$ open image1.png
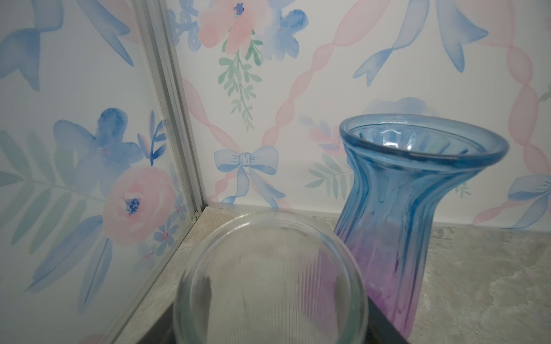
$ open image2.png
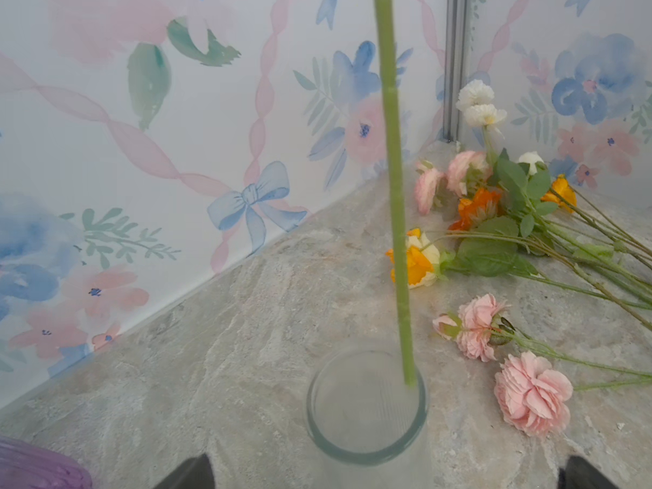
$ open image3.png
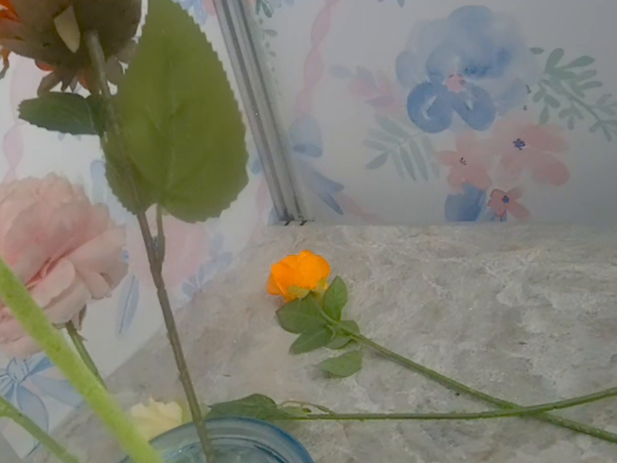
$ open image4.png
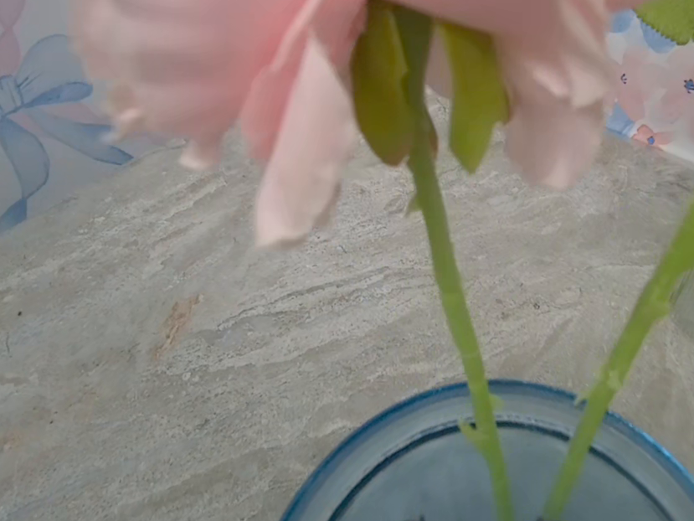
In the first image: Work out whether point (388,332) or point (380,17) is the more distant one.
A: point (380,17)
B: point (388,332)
A: point (380,17)
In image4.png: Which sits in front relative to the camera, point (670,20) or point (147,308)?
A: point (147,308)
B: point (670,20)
B: point (670,20)
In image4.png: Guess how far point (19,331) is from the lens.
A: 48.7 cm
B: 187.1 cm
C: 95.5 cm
A: 48.7 cm
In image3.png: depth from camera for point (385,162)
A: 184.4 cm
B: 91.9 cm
B: 91.9 cm
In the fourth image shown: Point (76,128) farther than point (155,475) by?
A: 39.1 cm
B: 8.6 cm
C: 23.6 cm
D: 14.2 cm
C: 23.6 cm
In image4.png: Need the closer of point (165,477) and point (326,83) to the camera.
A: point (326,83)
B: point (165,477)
A: point (326,83)
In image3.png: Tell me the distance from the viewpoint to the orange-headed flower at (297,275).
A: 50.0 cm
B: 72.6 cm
B: 72.6 cm
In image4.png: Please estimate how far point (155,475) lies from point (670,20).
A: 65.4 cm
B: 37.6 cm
B: 37.6 cm
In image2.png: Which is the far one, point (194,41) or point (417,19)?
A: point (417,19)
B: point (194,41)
A: point (417,19)
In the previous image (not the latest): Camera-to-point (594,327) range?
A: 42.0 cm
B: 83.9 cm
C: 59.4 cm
C: 59.4 cm
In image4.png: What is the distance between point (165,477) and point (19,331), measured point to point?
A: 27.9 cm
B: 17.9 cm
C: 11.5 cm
B: 17.9 cm
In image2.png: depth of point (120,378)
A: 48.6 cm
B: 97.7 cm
A: 48.6 cm
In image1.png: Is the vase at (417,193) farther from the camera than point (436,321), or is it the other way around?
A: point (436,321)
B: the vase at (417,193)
A: point (436,321)
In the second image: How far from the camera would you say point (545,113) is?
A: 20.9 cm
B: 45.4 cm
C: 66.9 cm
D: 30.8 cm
C: 66.9 cm
